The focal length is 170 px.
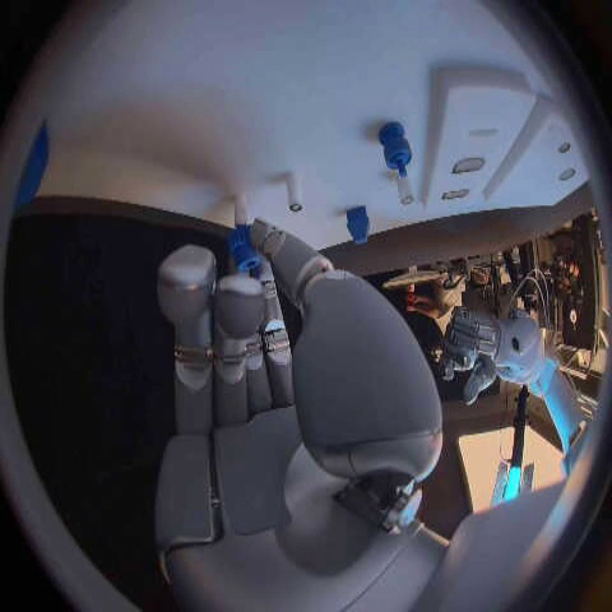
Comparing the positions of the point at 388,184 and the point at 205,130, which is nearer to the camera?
the point at 205,130

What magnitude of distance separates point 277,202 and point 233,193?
0.113 feet

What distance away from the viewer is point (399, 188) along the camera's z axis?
9.6 centimetres

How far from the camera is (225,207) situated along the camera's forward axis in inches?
4.46

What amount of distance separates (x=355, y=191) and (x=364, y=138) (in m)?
0.050

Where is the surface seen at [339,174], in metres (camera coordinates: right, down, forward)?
(0.025, -0.069, 0.097)

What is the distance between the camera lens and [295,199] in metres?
0.096

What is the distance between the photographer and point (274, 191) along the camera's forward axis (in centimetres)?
10.8

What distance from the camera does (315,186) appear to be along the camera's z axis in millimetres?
110

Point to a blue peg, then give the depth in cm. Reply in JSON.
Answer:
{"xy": [397, 145], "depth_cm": 6.1}

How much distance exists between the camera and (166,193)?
0.078 meters

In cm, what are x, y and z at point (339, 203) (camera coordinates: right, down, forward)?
(3.2, -7.0, 13.3)

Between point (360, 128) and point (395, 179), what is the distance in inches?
2.14

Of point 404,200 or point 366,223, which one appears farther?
point 366,223

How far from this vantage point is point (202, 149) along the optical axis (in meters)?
0.061

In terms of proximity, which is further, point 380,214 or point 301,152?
point 380,214

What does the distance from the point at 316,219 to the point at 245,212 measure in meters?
0.078

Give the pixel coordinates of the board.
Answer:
(255, 103)

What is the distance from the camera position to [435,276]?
114.3 cm
